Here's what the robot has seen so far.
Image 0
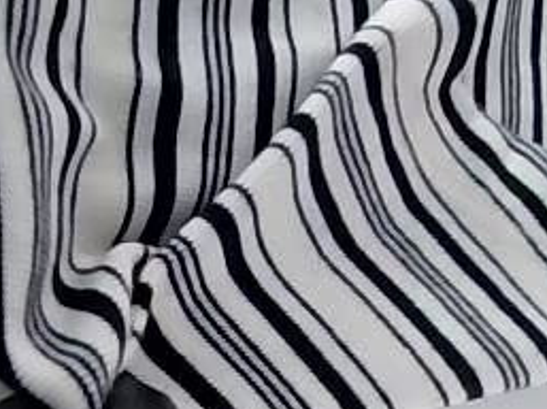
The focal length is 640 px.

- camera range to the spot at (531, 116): 14.7 centimetres
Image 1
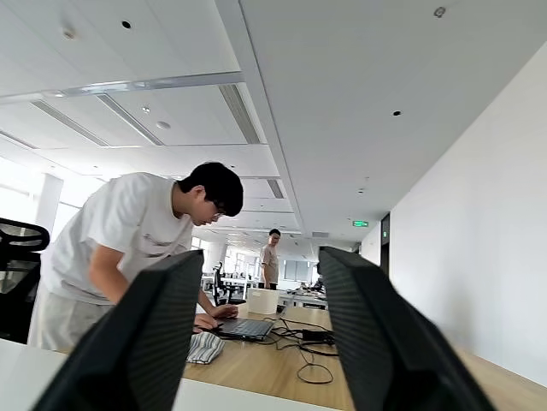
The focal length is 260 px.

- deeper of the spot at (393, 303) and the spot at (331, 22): The spot at (331, 22)
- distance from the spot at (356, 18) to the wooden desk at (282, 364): 133.1 centimetres
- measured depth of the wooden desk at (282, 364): 58.7 centimetres
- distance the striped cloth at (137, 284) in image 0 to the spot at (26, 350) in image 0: 2.2 centimetres
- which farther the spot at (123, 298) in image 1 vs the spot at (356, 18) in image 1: The spot at (356, 18) in image 1
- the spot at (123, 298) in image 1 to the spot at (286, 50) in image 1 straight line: 149.6 centimetres
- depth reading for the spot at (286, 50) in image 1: 127.7 centimetres
